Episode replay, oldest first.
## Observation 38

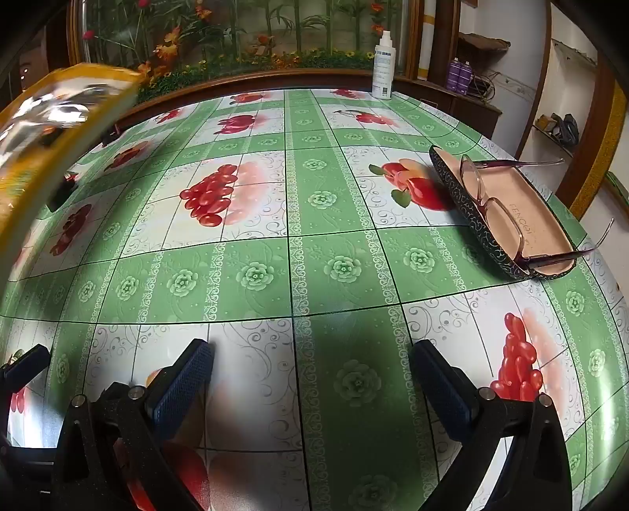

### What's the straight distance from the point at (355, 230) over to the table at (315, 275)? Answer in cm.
4.7 centimetres.

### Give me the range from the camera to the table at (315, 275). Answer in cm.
14.2 centimetres.

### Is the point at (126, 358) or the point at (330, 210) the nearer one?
The point at (126, 358).

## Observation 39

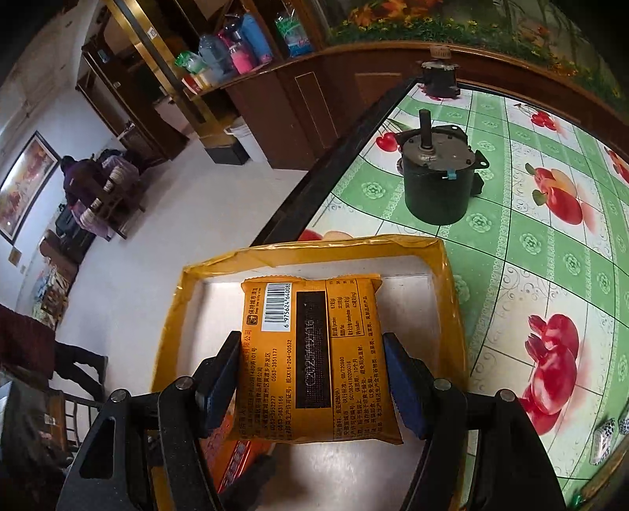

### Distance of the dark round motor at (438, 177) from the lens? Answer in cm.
13.5 centimetres.

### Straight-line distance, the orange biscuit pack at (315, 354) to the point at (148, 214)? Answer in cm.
281.1 centimetres.

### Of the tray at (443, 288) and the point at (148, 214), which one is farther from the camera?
The point at (148, 214).

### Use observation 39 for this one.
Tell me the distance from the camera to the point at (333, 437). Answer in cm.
8.1 centimetres.

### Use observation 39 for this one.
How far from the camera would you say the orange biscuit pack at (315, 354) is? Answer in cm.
10.4 centimetres.

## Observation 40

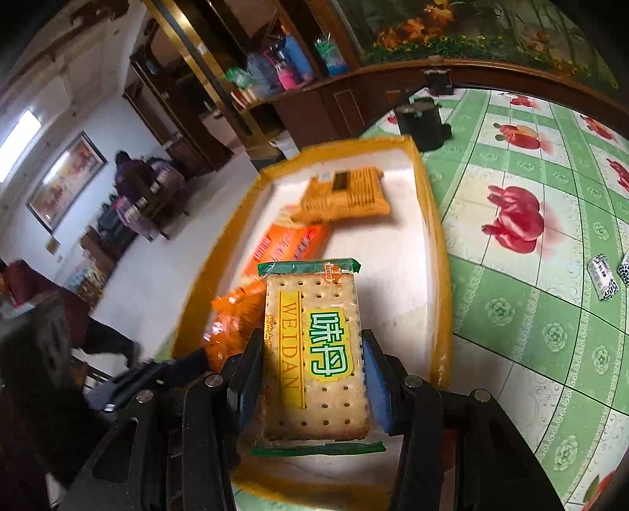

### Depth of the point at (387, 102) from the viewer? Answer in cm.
104.7 centimetres.

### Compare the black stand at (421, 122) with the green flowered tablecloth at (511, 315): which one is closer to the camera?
The green flowered tablecloth.

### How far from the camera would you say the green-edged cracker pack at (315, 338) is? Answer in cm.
10.8 centimetres.

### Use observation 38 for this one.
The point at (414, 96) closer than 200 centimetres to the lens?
Yes.

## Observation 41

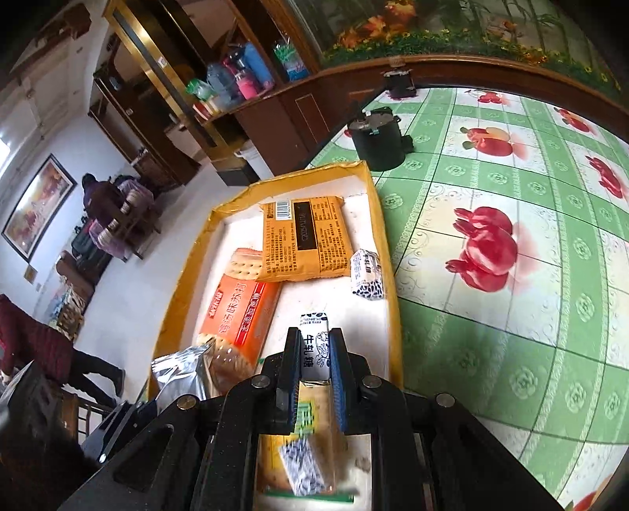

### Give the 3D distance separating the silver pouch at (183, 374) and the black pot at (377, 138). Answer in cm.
27.8 centimetres.

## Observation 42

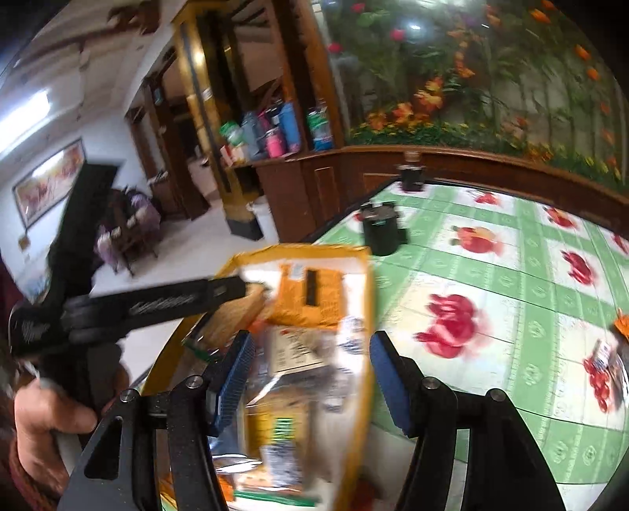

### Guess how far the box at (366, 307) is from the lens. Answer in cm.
21.2 centimetres.

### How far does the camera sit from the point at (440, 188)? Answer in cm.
49.9 centimetres.

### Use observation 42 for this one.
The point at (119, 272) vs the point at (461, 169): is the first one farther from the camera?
Yes.

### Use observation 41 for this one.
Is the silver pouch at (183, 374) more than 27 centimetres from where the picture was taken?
No.

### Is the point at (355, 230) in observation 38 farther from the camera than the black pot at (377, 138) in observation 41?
No.

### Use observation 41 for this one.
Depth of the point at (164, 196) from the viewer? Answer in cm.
339.6 centimetres.

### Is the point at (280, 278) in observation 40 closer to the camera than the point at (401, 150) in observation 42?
Yes.

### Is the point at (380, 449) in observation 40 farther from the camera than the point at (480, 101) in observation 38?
No.

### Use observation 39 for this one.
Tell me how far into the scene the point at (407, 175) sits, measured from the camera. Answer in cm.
16.0 centimetres.

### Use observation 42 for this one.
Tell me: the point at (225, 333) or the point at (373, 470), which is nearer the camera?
The point at (373, 470).

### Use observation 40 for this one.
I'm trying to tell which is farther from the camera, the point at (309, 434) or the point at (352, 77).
The point at (352, 77).

